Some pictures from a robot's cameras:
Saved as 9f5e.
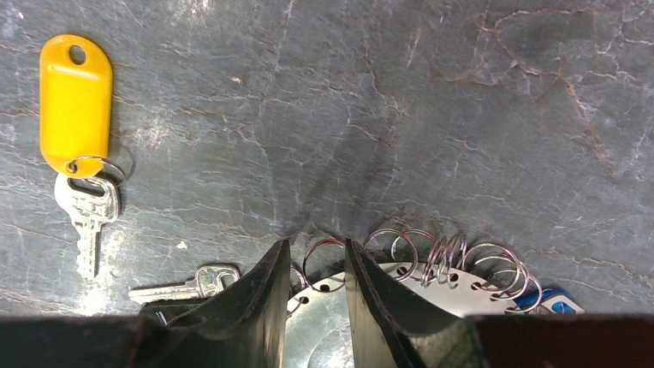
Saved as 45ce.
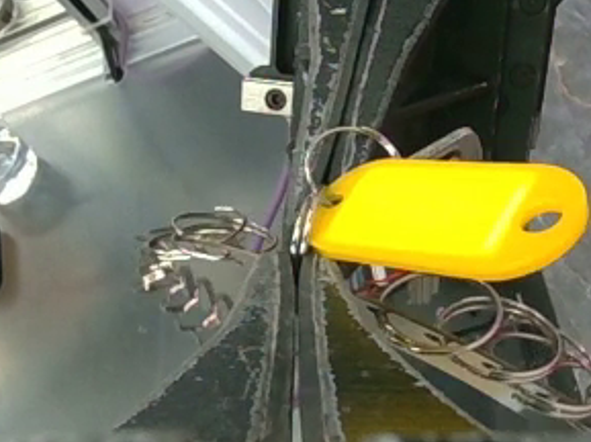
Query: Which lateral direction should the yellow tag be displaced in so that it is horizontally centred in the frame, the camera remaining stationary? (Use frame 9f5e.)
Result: right
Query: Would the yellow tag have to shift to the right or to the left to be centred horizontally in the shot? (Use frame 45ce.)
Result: left
